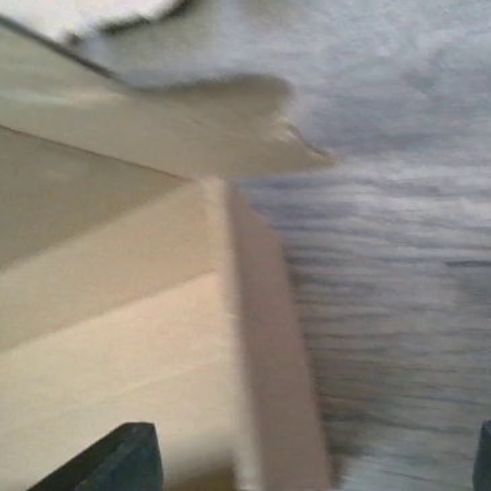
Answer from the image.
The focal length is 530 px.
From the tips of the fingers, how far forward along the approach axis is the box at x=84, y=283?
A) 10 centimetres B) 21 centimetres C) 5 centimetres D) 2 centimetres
A
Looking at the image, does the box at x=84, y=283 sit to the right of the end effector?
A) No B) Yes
A
